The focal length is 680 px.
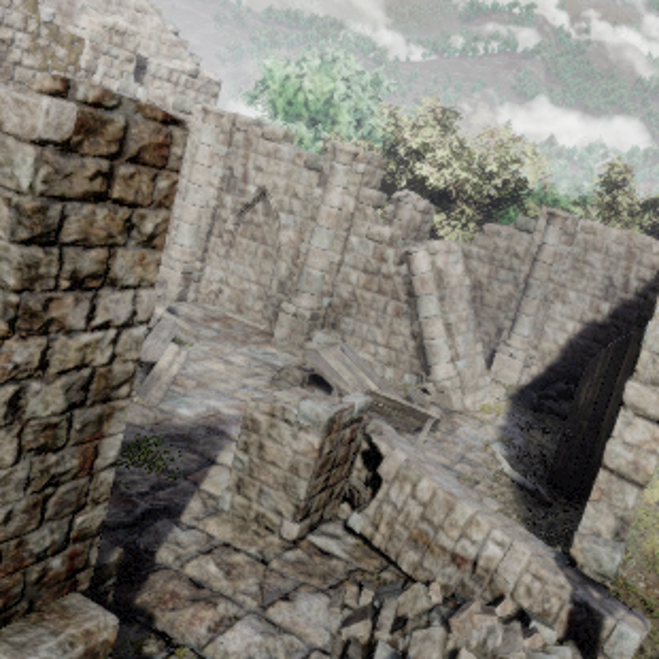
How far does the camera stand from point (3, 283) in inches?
199

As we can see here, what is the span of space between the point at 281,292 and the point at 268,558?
40.4ft

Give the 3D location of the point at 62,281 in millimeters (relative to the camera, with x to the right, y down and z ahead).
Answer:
(-1843, -346, 5332)

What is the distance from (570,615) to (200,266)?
1666 centimetres

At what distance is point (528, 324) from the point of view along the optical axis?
2202 centimetres

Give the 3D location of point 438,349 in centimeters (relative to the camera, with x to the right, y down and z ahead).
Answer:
(309, 55, 1841)

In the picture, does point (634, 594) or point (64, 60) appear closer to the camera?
point (634, 594)

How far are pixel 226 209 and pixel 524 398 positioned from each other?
11.0m

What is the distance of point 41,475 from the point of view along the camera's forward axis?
5808 mm

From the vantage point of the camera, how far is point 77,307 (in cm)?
552

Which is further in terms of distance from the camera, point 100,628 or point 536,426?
point 536,426

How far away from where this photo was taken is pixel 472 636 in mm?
7965

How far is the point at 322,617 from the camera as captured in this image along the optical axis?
8764 millimetres

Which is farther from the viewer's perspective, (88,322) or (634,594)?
(634,594)

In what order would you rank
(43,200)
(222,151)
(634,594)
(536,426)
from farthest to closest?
(222,151) > (536,426) > (634,594) > (43,200)

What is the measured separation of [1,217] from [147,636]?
199 inches

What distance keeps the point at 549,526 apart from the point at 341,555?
15.1 ft

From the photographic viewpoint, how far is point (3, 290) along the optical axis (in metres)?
5.06

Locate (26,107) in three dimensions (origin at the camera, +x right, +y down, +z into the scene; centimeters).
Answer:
(-188, -143, 480)

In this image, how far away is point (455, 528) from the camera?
9.54 meters

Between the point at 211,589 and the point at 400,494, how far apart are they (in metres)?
2.89

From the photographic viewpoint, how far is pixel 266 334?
2127 cm

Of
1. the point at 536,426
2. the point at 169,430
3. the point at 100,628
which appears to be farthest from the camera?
the point at 536,426
